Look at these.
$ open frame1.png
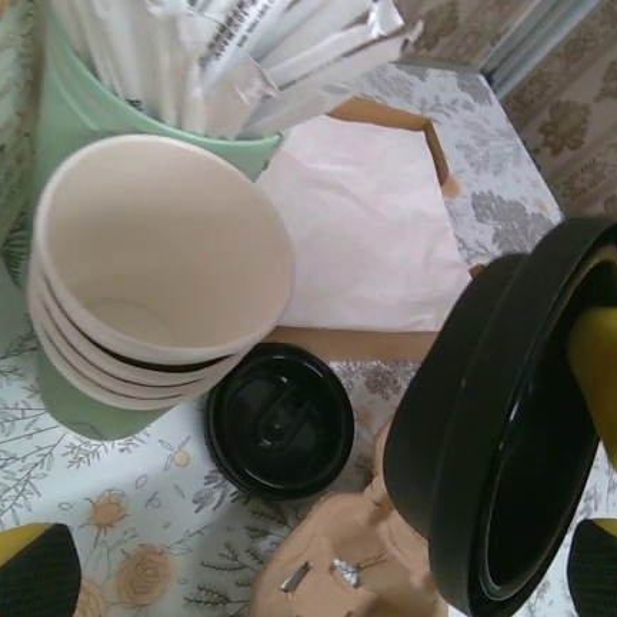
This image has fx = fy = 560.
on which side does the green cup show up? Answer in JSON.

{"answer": "left"}

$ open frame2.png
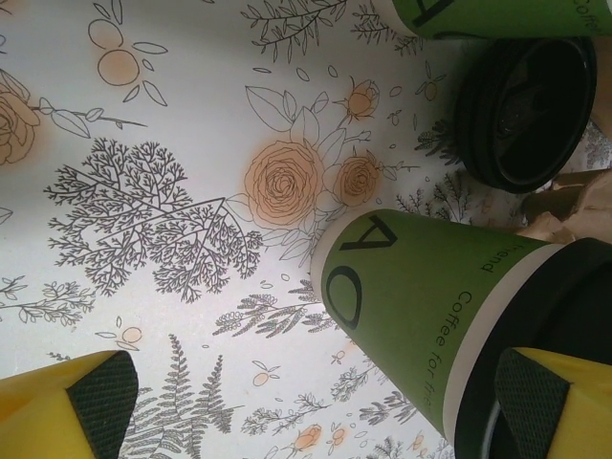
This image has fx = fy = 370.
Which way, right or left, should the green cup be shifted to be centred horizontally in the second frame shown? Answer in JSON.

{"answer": "left"}

